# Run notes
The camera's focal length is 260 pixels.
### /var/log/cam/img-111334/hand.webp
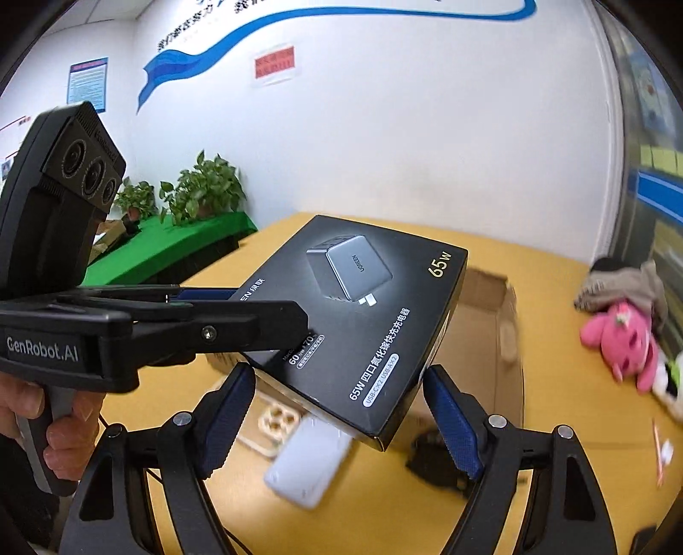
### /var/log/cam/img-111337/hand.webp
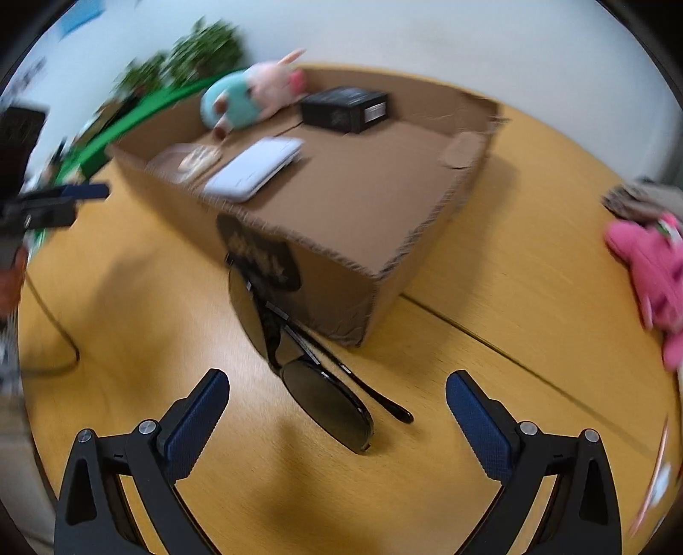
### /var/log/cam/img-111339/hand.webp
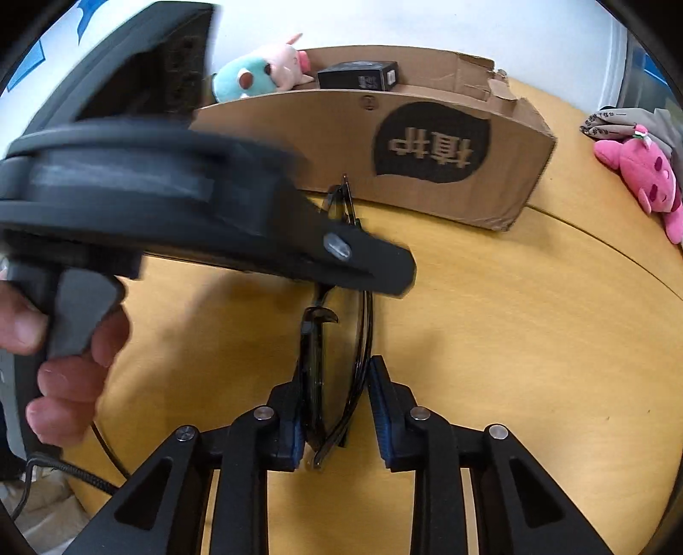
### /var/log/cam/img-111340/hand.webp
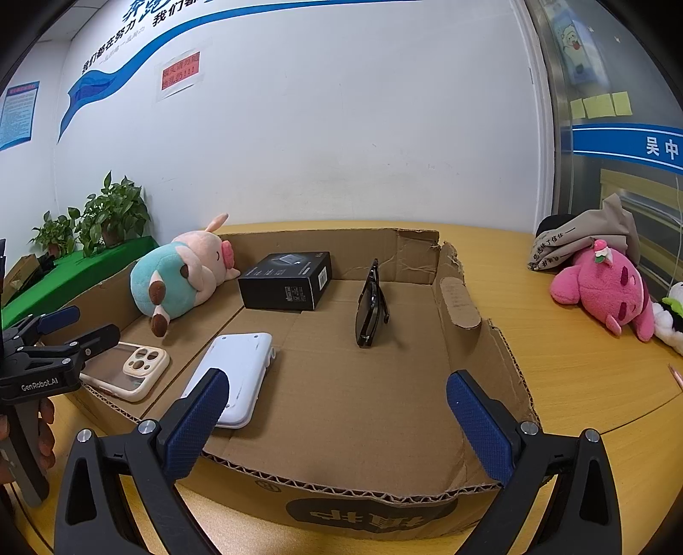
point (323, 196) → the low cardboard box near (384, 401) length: 784 mm
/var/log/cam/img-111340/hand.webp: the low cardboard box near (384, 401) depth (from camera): 194 mm
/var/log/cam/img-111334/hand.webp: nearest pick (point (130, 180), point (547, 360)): point (547, 360)
